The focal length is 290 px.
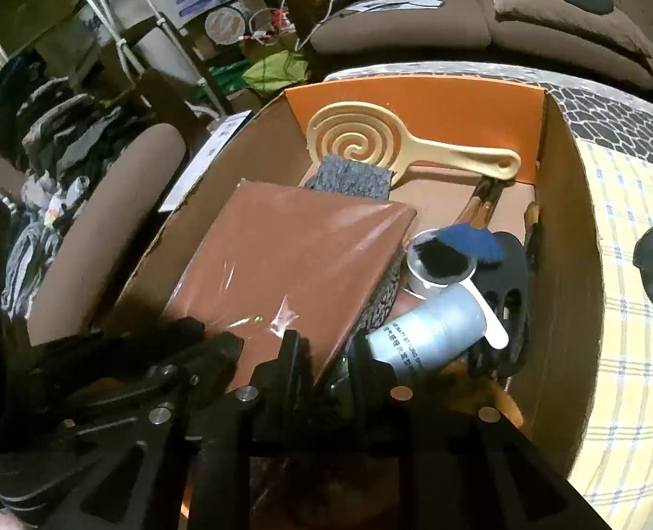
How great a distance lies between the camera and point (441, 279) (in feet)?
0.52

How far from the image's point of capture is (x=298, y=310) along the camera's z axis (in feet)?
0.44

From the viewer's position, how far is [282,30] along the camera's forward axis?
89.5 cm

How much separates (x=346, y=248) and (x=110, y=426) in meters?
0.13

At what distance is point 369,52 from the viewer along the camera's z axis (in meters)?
0.75

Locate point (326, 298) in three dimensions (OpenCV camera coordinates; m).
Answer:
(0.000, 0.015, 0.130)

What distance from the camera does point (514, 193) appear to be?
203mm

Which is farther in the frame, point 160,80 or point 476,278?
point 160,80

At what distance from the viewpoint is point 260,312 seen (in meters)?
0.14

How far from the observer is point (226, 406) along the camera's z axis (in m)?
0.07

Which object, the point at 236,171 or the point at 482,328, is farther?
the point at 236,171

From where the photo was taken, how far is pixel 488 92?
0.16 m

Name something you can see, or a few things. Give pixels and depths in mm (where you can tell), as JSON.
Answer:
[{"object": "blue brush", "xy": [466, 239], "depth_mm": 155}, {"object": "white scoop", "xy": [443, 272], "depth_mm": 159}, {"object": "yellow checked tablecloth", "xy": [641, 375]}, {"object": "grey cylindrical bottle", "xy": [430, 328], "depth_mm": 125}]

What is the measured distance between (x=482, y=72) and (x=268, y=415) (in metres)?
0.49

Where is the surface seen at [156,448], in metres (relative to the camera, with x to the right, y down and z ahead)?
(-0.042, 0.046, 0.052)

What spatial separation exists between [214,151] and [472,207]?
0.73 m

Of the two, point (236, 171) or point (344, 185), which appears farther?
point (236, 171)

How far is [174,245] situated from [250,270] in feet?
0.28
